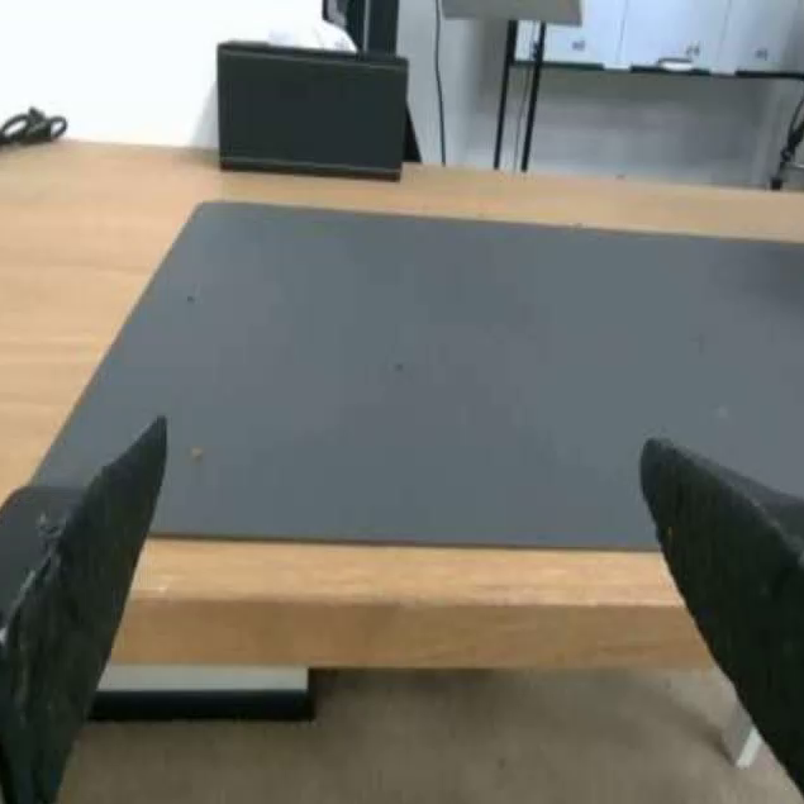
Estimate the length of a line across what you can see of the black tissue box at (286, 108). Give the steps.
True size ≈ 19.8 cm
Edge pixels: (218, 104), (405, 116)
Size in the image = √((405 - 218)² + (116 - 104)²) = 187 px
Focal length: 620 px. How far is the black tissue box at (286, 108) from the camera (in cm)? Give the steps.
Depth = focal length × true size / size in the image = 620 × 19.8 / 187 = 65.6 cm
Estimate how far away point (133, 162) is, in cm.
66.8
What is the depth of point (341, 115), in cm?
65.6
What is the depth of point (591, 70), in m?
2.664
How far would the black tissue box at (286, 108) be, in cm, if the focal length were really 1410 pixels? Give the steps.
Depth = focal length × true size / size in the image = 1410 × 19.8 / 187 = 149.3 cm
